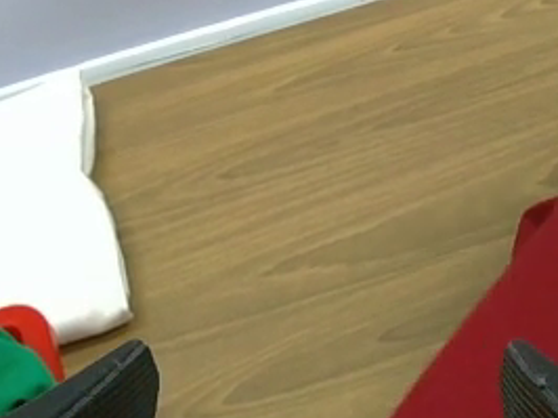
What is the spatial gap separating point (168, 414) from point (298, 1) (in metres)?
0.381

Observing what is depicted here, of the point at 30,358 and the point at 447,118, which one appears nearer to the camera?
the point at 30,358

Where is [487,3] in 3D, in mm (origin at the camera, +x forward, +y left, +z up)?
(657, -168, 165)

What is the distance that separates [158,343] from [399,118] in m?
0.232

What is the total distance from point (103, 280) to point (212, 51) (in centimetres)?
24.4

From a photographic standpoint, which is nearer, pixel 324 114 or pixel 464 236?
pixel 464 236

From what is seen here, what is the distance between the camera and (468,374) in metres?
0.354

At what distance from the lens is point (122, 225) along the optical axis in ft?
1.844

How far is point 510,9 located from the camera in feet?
2.121

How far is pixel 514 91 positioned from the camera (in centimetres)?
58.6

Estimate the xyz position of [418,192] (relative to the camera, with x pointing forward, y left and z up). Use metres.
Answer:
(0.538, -0.093, 0.011)

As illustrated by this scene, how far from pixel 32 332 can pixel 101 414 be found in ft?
1.027

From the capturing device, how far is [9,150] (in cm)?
58.7

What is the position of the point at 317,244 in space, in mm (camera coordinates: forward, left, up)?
(523, -26, -23)

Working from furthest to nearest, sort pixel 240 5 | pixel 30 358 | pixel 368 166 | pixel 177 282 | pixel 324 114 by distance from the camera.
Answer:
pixel 240 5, pixel 324 114, pixel 368 166, pixel 177 282, pixel 30 358

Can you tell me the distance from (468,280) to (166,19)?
0.344m

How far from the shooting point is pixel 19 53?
0.672m

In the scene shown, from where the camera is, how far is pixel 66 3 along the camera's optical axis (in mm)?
653

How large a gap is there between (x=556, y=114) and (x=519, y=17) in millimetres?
113

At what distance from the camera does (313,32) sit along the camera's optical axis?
667 mm

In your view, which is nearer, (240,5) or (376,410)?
(376,410)

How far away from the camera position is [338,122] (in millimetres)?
593

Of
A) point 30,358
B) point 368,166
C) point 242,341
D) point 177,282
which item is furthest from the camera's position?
point 368,166
